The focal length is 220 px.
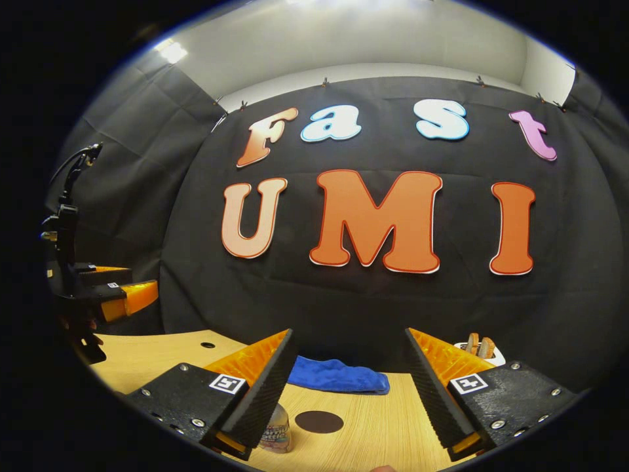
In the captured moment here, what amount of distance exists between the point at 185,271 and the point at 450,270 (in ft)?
2.745

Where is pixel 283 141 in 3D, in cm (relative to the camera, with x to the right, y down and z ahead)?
(-13.3, -41.1, 73.0)

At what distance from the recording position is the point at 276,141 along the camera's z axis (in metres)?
0.743

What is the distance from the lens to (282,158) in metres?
0.691

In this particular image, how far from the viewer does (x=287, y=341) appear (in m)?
0.129

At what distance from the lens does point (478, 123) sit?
47.4cm

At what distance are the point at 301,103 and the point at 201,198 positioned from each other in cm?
65.6

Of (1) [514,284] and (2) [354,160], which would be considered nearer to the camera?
(1) [514,284]

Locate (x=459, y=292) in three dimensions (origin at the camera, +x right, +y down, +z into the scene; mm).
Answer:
(337, 153, 390)

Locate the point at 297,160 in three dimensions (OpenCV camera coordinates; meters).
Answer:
(-0.066, -0.286, 0.667)

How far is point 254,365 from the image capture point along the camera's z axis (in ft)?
0.311

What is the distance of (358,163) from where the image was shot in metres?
0.583

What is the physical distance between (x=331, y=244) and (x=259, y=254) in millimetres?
225

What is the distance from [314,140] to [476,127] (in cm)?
59.3

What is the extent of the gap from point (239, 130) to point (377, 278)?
959 mm

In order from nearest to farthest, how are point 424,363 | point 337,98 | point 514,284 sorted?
point 424,363
point 514,284
point 337,98

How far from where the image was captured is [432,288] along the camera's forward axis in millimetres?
421

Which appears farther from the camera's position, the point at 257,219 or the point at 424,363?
the point at 257,219

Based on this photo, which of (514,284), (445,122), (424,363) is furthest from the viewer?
(445,122)

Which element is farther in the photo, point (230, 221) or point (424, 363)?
point (230, 221)

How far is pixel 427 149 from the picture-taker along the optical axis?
0.515 meters

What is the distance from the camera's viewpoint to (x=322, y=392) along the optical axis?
0.385 metres

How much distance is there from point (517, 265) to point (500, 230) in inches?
4.51
